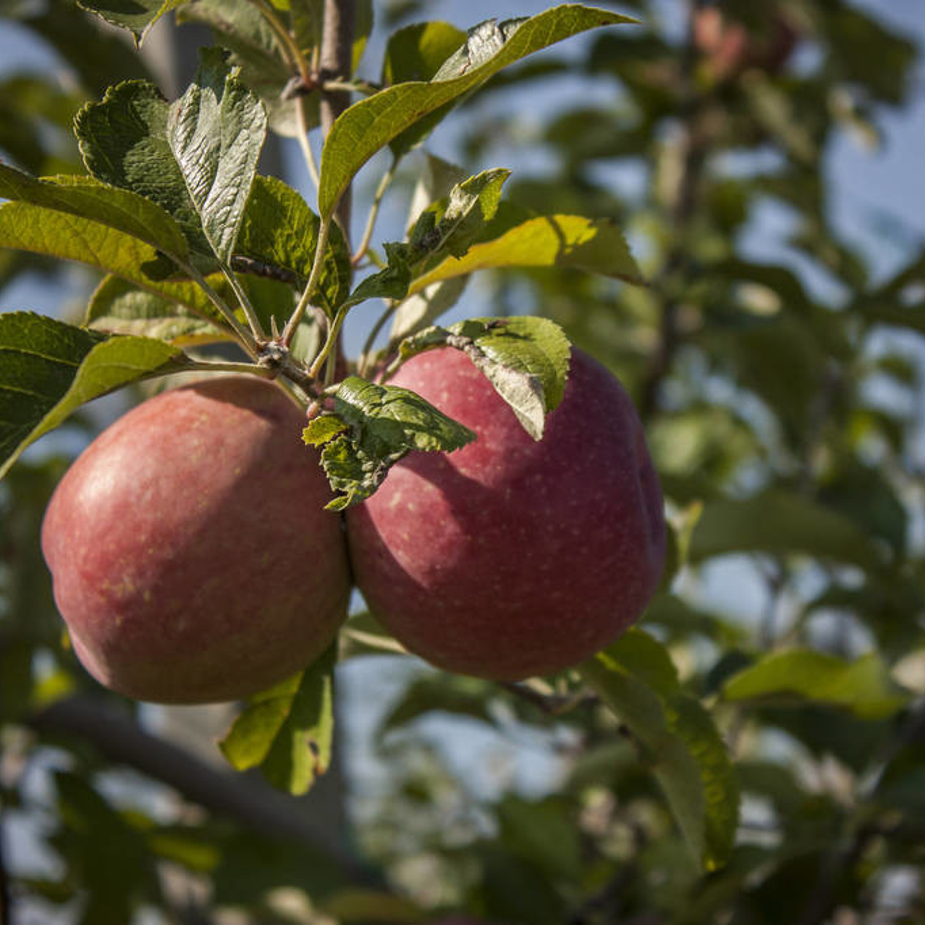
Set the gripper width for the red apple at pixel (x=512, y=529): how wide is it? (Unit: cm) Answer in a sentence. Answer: The red apple at pixel (x=512, y=529) has a width of 8.6 cm.
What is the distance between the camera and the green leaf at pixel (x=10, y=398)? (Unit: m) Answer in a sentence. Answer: The green leaf at pixel (x=10, y=398) lies at roughly 0.398 m from the camera.
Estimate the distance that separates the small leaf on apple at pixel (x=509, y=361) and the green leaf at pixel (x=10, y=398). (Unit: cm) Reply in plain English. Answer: Straight-line distance, the small leaf on apple at pixel (x=509, y=361) to the green leaf at pixel (x=10, y=398): 11.9 cm.
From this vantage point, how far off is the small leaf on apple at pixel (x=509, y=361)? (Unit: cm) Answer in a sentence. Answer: The z-distance from the camera to the small leaf on apple at pixel (x=509, y=361) is 40.2 cm.
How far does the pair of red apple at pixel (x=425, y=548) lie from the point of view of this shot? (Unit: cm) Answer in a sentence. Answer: Measured from the camera, the pair of red apple at pixel (x=425, y=548) is 42.9 cm away.
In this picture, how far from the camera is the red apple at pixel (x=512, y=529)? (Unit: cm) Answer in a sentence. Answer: The distance from the camera to the red apple at pixel (x=512, y=529) is 43.1 cm.
